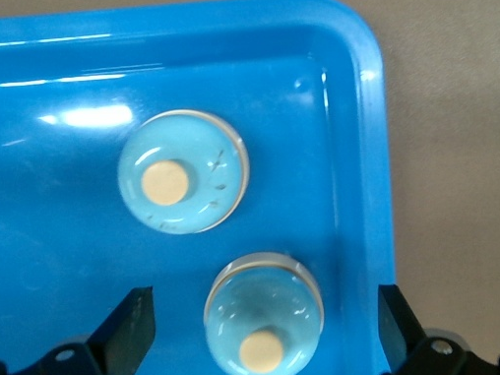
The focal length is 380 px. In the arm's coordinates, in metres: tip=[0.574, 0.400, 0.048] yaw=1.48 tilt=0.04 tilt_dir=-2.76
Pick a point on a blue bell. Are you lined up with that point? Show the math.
Blue bell: at (263, 318)
Where the gripper would land: (270, 263)
Offset right in the picture ≈ -0.002 m
Offset up in the picture ≈ -0.019 m
Picture right, in the arm's axes = (cos(yaw), sin(yaw)) = (cos(1.48), sin(1.48)) = (0.091, 0.996)
Picture up, in the arm's axes = (-sin(yaw), cos(yaw)) = (-0.996, 0.091)
Move = offset right * picture right + offset up * picture up = -0.002 * (0.091, 0.996) + (-0.019) * (-0.996, 0.091) = (0.019, -0.004) m
New position = tip + move = (0.574, 0.400) + (0.019, -0.004) = (0.593, 0.396) m
Distance to move = sqrt(0.019^2 + (-0.004)^2) = 0.019 m
Lined up (within 0.02 m)? 0.019 < 0.02, so yes
